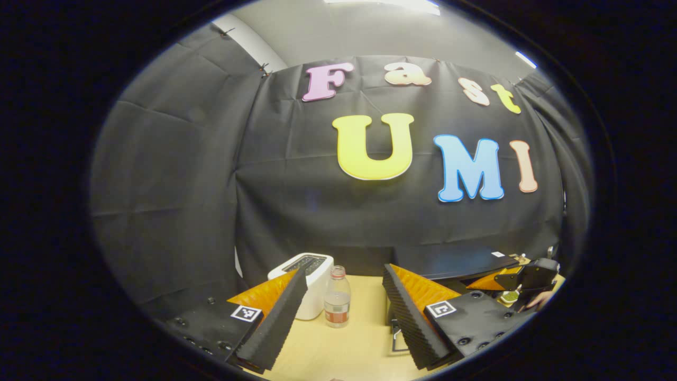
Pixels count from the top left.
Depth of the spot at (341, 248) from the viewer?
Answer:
About 26.2 in.
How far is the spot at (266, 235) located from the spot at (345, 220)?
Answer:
About 15.3 in.
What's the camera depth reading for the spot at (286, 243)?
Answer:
About 28.3 in.
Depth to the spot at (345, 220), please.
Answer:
About 26.1 in.
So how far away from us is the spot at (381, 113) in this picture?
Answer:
About 27.0 in.
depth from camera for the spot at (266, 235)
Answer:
About 28.6 in.
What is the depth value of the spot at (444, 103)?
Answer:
About 24.0 in.
